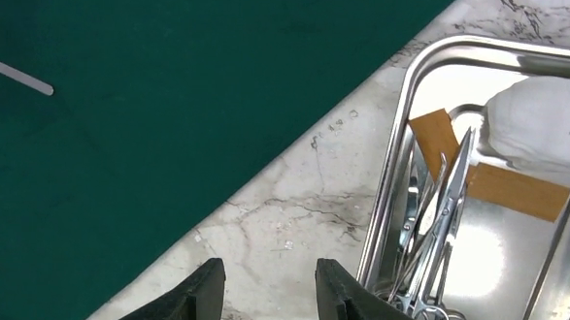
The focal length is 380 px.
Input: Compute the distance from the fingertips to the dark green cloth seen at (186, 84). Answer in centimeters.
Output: Close to 21.3 cm.
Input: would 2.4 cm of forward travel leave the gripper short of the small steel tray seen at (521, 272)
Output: Yep
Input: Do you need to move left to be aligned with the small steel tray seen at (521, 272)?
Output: Nope
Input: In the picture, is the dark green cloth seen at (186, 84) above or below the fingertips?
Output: The dark green cloth seen at (186, 84) appears above the fingertips in the picture.
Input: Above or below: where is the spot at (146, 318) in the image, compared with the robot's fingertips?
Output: In the image, the spot at (146, 318) is below the robot's fingertips.
